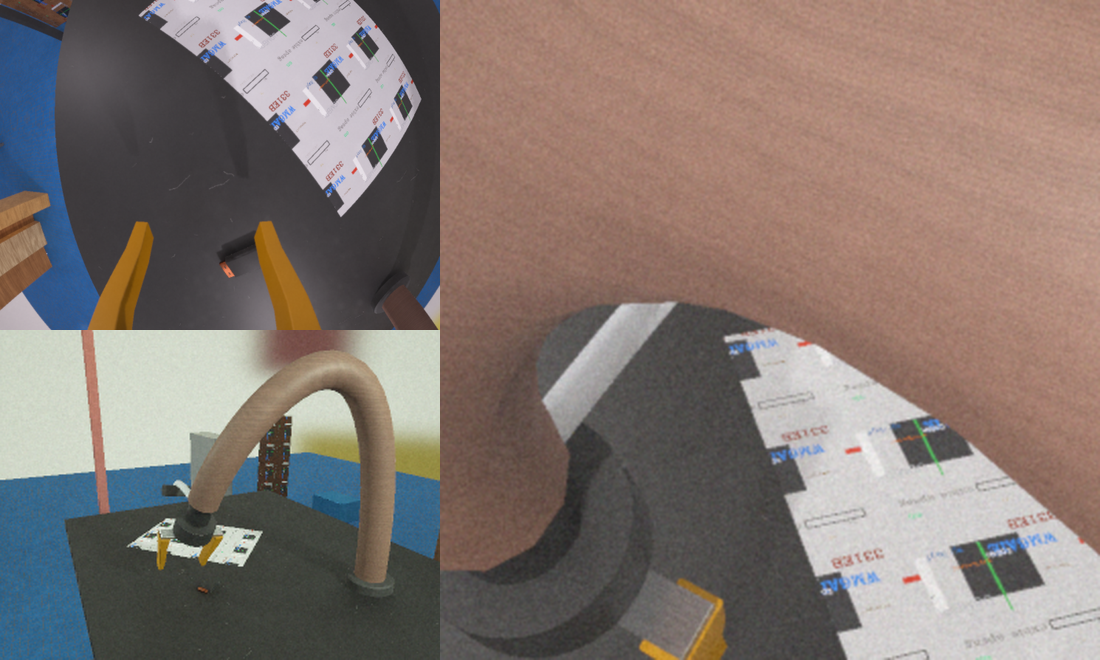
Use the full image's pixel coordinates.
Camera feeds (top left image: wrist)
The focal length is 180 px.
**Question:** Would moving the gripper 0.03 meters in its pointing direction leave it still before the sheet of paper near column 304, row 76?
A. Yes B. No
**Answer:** A

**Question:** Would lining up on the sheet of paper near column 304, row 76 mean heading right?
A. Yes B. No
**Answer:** A

